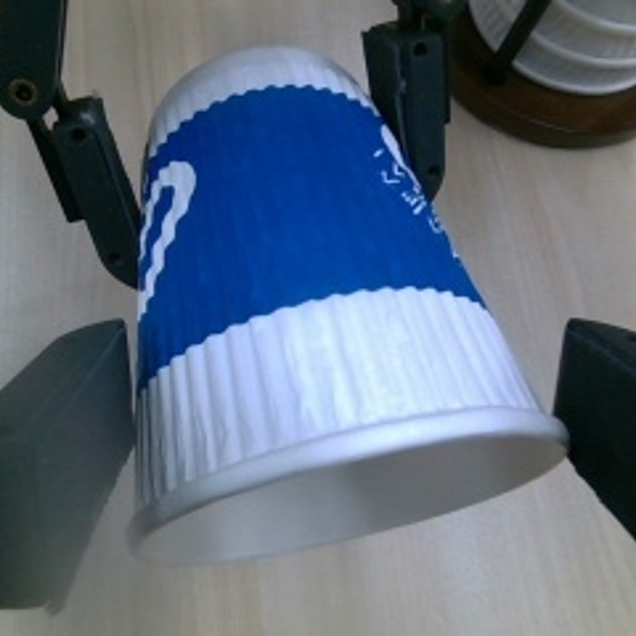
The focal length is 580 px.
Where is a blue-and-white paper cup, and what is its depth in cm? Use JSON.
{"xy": [340, 417], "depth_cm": 7.0}
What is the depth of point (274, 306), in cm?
8.2
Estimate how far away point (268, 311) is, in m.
0.081
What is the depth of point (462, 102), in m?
0.212
